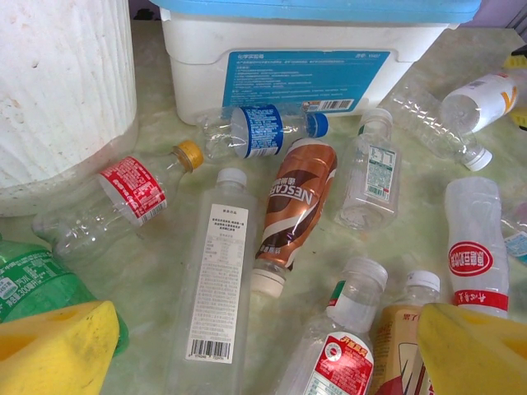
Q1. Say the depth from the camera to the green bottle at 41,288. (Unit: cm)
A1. 22.8

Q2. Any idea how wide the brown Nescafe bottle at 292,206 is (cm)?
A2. 4.7

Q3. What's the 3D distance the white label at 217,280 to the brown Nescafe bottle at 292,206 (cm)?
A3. 10.1

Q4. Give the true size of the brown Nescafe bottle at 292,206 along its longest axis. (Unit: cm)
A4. 16.2

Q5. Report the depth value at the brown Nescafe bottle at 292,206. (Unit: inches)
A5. 12.2

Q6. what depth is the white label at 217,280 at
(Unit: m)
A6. 0.255

